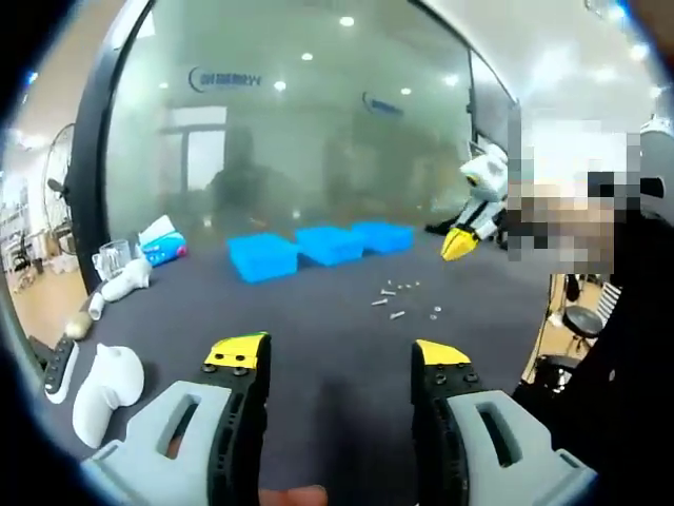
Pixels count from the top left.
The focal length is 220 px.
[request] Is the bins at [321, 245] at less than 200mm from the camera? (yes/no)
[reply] no
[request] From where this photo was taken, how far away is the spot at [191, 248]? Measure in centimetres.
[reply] 56.2cm or so.
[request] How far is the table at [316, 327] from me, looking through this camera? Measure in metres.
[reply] It's about 0.272m away.
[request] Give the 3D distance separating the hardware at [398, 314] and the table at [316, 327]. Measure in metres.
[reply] Best guess: 0.117m.
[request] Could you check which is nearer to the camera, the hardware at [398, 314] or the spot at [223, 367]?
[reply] The spot at [223, 367] is closer.
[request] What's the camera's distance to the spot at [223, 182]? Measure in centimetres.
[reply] Close to 57.5cm.
